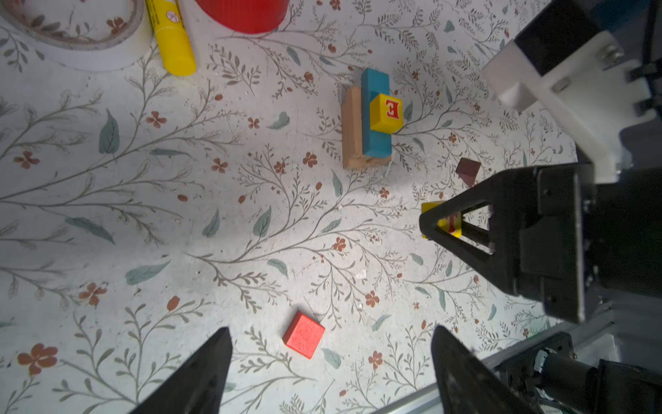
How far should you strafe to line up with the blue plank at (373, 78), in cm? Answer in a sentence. With respect to the gripper tips, the lateral displacement of the blue plank at (373, 78) is 5.1 centimeters to the right.
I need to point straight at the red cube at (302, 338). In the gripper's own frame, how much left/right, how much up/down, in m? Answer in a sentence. The in-plane displacement from the gripper axis to the red cube at (302, 338) amounts to 0.026 meters to the left and 0.119 meters down.
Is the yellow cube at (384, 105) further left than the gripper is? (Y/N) N
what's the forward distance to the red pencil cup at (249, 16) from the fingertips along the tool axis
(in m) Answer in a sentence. In the pointing direction, the distance still to close between the jaws and the red pencil cup at (249, 16) is 0.226 meters.
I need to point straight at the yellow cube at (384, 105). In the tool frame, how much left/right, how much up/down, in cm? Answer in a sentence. The sideways and vertical offset from the gripper's axis to the yellow cube at (384, 105) is 5.7 centimeters to the right and 6.8 centimeters up.
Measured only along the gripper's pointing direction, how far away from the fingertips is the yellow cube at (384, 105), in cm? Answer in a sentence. Along where the gripper points, the separation between its tips and the yellow cube at (384, 105) is 19.1 centimeters.
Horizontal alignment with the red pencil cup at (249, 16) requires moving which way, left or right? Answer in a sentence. To center on the red pencil cup at (249, 16), the arm must translate left.
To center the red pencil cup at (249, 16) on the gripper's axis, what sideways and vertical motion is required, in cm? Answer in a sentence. Aligning the claw with the red pencil cup at (249, 16) in gripper coordinates takes 7.8 centimeters to the left and 14.3 centimeters up.
